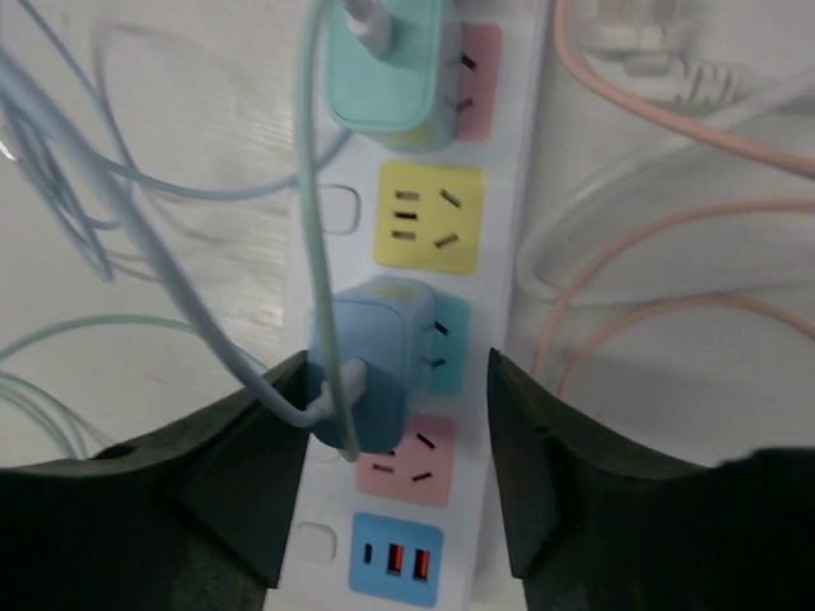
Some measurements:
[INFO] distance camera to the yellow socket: 6.8 in
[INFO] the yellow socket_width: 1.5 in
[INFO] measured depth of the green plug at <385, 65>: 5.1 in
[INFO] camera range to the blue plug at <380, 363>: 5.2 in
